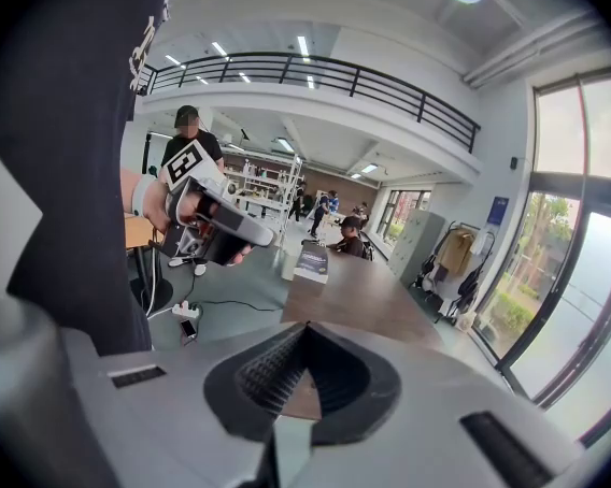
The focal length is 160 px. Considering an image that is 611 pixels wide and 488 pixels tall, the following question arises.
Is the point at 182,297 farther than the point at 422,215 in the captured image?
No

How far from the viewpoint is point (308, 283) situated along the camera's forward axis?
80.6cm

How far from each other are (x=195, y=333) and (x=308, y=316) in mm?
1074

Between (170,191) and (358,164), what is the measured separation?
5751 millimetres

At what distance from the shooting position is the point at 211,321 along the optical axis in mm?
1215

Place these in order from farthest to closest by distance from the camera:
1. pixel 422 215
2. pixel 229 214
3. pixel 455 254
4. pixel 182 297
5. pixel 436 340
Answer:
1. pixel 422 215
2. pixel 455 254
3. pixel 182 297
4. pixel 436 340
5. pixel 229 214

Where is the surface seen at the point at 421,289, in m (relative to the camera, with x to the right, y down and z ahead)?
(2.429, 0.959, 2.912)

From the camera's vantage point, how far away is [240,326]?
1.289m

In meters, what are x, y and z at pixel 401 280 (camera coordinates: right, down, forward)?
(2.229, 0.834, 3.381)

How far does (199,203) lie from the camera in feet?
0.612

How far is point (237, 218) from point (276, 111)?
3124 mm

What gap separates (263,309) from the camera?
1.574m

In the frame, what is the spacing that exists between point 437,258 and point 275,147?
228.50 inches

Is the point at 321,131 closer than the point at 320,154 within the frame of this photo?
Yes

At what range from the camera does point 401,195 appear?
558.6 centimetres

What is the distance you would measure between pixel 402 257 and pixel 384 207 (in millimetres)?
3056

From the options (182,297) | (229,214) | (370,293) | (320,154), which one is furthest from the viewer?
(320,154)

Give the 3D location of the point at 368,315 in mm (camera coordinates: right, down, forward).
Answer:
(293, 333, 689)

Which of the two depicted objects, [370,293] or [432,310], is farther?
[432,310]

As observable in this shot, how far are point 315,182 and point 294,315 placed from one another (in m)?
5.893

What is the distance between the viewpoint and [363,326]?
0.615m

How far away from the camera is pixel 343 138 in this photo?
3608 millimetres

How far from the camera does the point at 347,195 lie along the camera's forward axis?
231.01 inches
